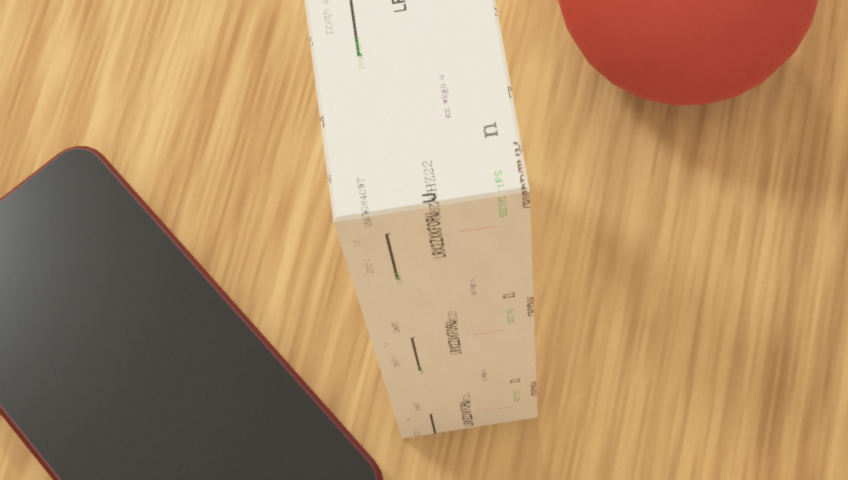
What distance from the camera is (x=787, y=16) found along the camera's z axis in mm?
499

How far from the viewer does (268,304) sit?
1.756 ft

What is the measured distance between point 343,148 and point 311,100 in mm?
203

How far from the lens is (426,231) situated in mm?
367

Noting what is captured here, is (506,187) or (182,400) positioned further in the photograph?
(182,400)

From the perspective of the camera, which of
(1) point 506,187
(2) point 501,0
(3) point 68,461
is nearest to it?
(1) point 506,187

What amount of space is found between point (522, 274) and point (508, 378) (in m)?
0.080

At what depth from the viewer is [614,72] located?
20.33 inches

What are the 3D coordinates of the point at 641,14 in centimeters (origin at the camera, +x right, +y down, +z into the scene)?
(6.3, -6.6, 49.4)

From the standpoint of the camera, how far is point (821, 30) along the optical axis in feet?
1.827

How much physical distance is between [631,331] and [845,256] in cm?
7.1

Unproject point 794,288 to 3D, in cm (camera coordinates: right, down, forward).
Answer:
(11.4, 1.5, 52.5)

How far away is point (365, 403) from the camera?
52.1 cm

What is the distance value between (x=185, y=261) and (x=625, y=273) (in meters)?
0.138

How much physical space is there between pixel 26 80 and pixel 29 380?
10.9 centimetres

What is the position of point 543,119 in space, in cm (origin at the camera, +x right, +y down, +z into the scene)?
(3.9, -3.9, 55.2)

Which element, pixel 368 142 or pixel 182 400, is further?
pixel 182 400

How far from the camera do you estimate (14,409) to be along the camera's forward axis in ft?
1.704

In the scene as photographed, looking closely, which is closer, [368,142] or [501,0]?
[368,142]

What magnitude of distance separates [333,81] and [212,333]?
0.175 metres

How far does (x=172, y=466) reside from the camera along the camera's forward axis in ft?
1.671

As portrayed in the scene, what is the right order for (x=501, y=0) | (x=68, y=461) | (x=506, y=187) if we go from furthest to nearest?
(x=501, y=0) > (x=68, y=461) > (x=506, y=187)

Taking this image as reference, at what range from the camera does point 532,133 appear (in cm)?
55.1
